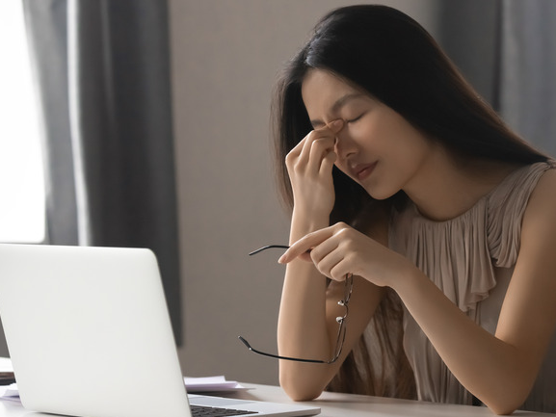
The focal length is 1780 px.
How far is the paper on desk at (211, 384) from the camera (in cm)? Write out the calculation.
Edges: (186, 389), (246, 388)
True size ≈ 9.0 cm
Apparent size = √((246 - 186)² + (389 - 388)²) = 60 px
Distance from the camera = focal length · true size / apparent size = 1780 · 9.0 / 60 = 267.0 cm
